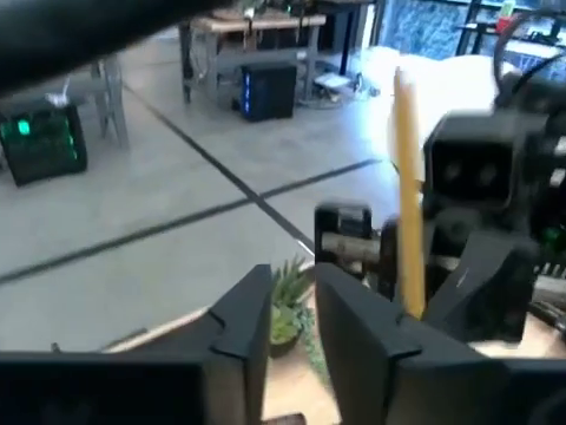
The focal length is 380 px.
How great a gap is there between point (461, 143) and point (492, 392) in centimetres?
20.2

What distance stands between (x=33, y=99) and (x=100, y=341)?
1.633 metres

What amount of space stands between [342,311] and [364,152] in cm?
333.0

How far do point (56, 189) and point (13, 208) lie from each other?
280 mm

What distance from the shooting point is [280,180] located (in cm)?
278.3

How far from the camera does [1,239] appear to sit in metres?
1.959

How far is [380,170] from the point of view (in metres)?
3.052

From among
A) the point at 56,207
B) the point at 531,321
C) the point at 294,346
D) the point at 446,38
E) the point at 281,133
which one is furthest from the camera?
the point at 446,38

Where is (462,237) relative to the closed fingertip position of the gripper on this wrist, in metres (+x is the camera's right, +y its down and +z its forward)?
(0.099, -0.006, 0.115)

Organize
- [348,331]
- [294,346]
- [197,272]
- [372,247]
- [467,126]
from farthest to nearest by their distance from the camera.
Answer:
[197,272] > [294,346] > [372,247] > [467,126] > [348,331]

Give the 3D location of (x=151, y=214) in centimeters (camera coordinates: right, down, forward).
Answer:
(-80.0, 1.0, 227.5)

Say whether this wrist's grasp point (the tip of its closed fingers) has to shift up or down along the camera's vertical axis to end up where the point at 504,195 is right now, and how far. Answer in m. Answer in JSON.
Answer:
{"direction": "up", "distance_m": 0.030}

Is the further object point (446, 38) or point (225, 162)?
point (446, 38)

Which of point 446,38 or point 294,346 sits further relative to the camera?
point 446,38

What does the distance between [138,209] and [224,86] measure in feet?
6.366

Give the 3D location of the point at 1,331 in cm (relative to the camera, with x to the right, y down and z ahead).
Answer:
(-116.3, 49.0, 149.3)

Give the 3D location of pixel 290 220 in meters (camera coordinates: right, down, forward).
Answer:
(0.043, 0.047, 2.374)

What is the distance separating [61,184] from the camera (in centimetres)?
245.6

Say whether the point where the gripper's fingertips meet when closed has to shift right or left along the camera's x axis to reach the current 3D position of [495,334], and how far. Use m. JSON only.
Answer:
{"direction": "right", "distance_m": 0.108}

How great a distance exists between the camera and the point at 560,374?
1.43 inches

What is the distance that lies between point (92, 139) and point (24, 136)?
0.734 meters

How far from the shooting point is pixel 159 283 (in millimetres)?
1808

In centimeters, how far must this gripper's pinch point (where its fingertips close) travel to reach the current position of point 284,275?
47.0

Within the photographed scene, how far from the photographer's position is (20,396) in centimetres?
3.3

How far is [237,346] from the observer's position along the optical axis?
61 millimetres

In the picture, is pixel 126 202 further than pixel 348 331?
Yes

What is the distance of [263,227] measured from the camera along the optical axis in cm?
228.6
